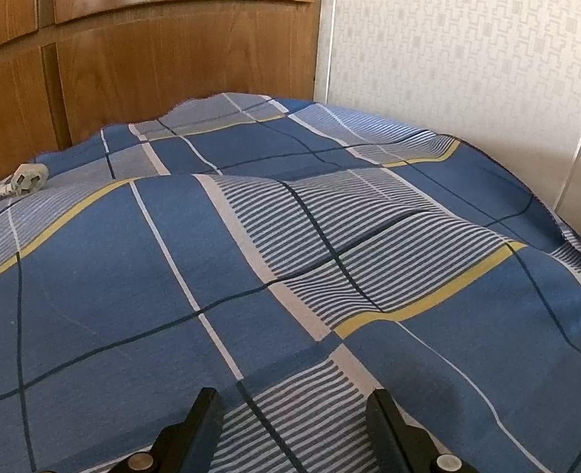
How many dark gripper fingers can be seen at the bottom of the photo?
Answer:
There are two gripper fingers.
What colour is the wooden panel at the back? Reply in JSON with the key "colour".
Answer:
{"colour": "brown"}
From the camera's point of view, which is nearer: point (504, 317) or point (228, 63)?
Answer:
point (504, 317)
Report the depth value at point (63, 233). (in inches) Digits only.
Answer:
7.1
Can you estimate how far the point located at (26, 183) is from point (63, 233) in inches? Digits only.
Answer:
5.0
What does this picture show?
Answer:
A bed-like surface covered with a checked, striped cloth, with a wooden panel behind it, a pale patterned wall to the right and two dark gripper fingers at the bottom edge.
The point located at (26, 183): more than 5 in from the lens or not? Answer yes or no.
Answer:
yes
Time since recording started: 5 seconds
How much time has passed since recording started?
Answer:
5 seconds have passed since recording started.
